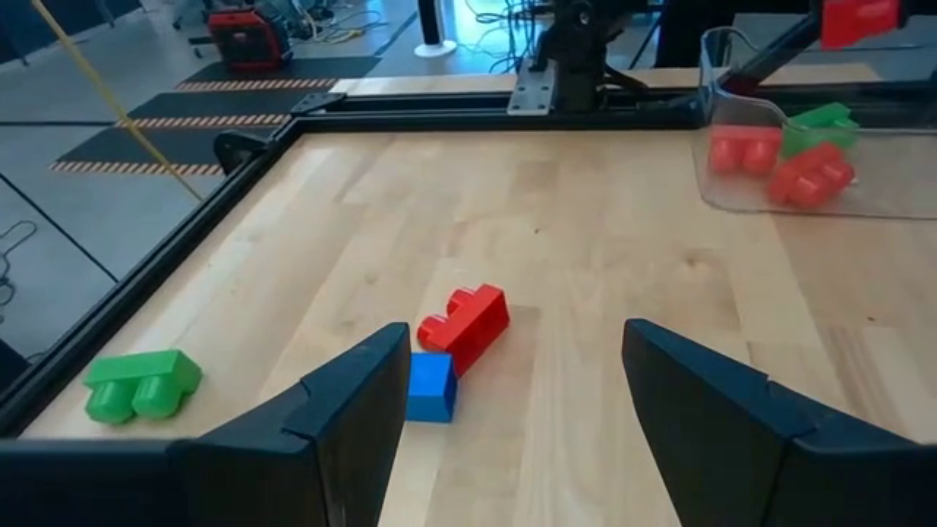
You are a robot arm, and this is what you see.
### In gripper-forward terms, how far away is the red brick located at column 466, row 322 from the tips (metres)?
about 0.192 metres

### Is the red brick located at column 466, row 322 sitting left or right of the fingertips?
left

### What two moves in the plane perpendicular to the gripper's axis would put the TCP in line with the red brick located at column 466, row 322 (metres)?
left by 0.015 metres; down by 0.088 metres

